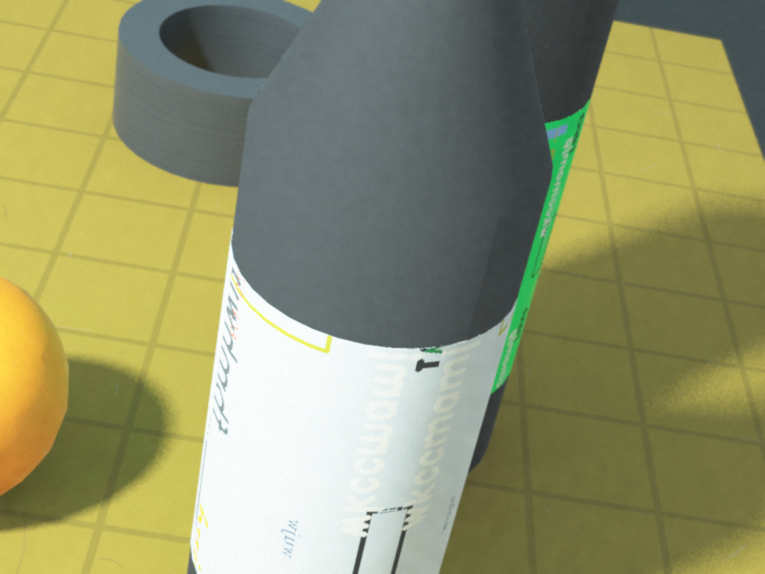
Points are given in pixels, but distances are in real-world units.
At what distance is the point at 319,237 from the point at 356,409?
4.9 cm

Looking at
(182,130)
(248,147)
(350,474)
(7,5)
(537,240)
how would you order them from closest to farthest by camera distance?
(248,147)
(350,474)
(537,240)
(182,130)
(7,5)

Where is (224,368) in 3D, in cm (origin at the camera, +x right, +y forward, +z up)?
(-4.2, 36.4, -2.1)

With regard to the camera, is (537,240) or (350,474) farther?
(537,240)

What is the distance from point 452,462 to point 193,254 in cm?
26.4

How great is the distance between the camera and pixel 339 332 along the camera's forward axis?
329mm

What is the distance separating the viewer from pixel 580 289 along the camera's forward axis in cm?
63.5

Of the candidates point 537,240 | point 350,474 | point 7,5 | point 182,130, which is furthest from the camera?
point 7,5

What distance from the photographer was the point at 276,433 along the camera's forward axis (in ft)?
1.158

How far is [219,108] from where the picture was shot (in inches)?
24.77

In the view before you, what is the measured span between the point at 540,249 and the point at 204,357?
15.4 centimetres

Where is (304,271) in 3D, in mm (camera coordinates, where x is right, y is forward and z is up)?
(-18, 324, 4)

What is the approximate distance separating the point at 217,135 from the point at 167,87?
0.031 m

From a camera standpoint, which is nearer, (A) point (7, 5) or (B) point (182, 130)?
(B) point (182, 130)

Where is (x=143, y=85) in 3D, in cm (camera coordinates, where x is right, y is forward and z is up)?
(-11.1, 64.0, 9.3)

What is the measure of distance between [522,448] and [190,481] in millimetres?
131

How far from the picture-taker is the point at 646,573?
0.496 metres

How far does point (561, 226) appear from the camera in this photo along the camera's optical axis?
677 millimetres

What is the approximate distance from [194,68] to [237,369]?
0.314 meters

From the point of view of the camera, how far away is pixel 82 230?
0.605 metres

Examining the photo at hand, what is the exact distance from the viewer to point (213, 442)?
1.243 ft

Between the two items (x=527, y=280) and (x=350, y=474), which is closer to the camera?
(x=350, y=474)

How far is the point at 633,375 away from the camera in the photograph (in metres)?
0.590
